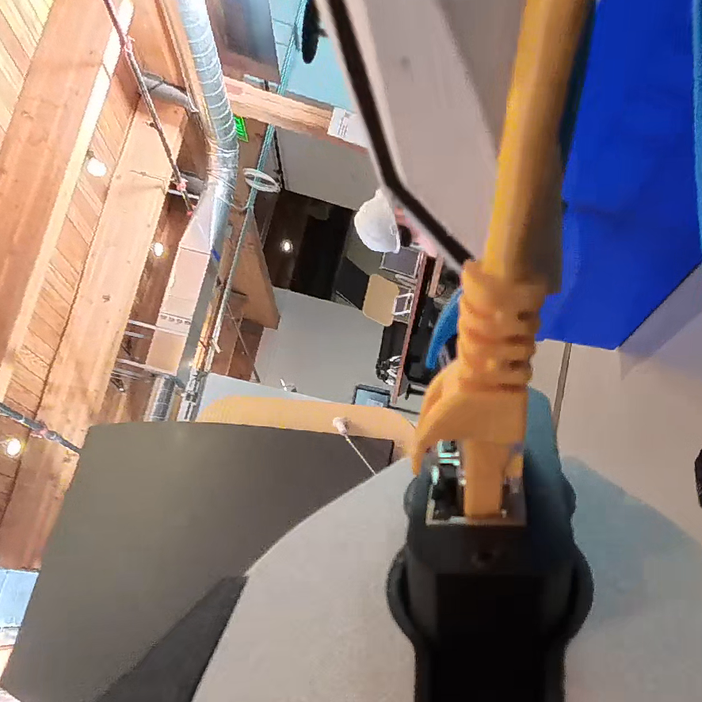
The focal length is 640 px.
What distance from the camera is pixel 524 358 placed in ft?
0.235

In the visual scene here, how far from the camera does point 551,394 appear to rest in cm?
58.7

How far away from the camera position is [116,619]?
592 millimetres

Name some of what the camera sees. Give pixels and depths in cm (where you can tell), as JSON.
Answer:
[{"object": "black switch", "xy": [482, 643], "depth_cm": 7.3}, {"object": "orange cord", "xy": [527, 166]}]

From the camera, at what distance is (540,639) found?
72mm

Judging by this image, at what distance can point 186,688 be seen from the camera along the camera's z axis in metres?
0.074
